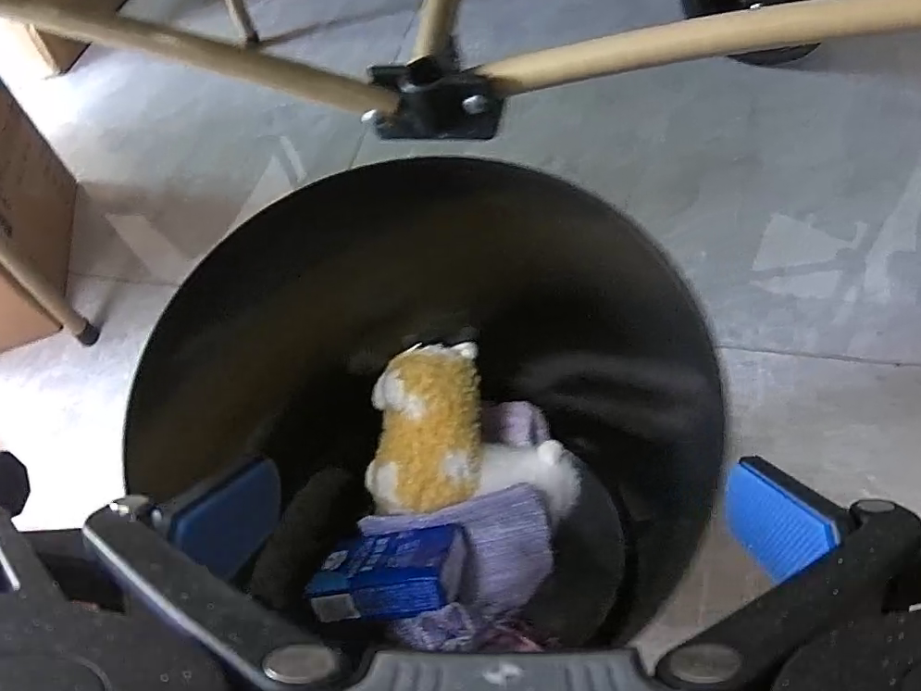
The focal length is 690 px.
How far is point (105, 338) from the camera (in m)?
0.585
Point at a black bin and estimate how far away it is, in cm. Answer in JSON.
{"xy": [269, 348], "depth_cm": 31.6}
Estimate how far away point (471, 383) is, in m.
0.383
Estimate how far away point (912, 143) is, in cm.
62.6
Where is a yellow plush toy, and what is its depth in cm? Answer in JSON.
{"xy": [429, 457], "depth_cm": 35.6}
